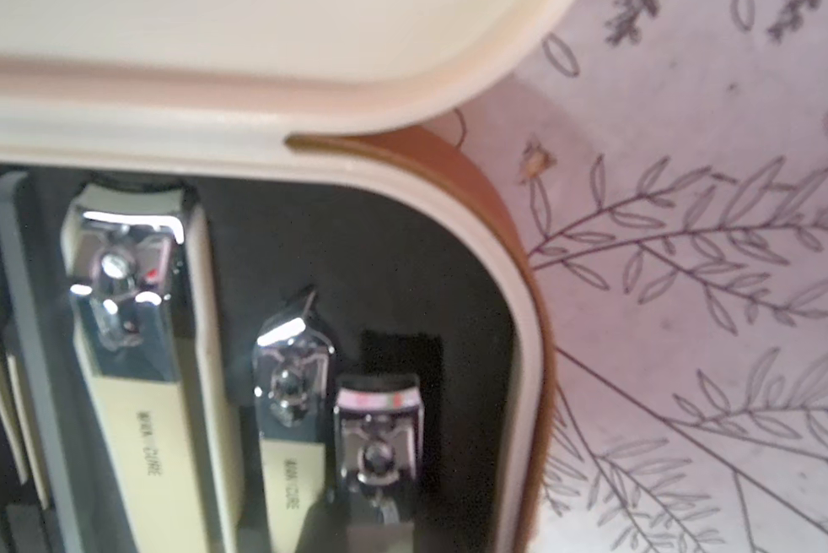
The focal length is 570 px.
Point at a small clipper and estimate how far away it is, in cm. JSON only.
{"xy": [293, 360], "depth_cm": 8.6}
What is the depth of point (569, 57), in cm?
7.7
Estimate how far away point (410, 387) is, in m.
0.086
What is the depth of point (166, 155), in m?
0.068
